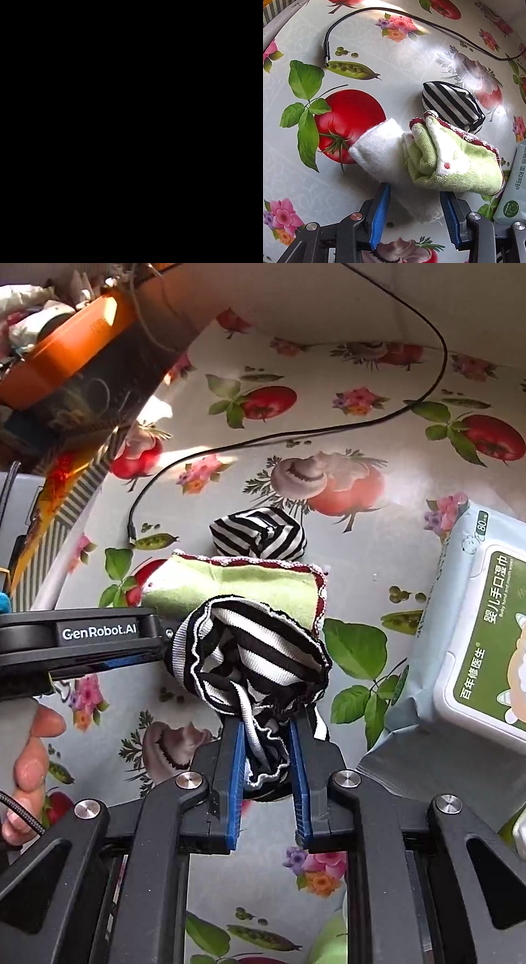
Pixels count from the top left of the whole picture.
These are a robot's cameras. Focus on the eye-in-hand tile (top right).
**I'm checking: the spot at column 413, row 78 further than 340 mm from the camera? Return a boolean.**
False

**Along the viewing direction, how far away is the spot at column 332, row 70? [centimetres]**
13.6 cm.

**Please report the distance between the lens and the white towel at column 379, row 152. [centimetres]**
11.0 cm.

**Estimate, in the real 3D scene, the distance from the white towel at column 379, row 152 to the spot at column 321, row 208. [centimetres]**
8.0 cm.

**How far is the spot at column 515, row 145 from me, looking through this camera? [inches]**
7.5 in.

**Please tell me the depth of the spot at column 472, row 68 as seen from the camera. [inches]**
7.2 in.

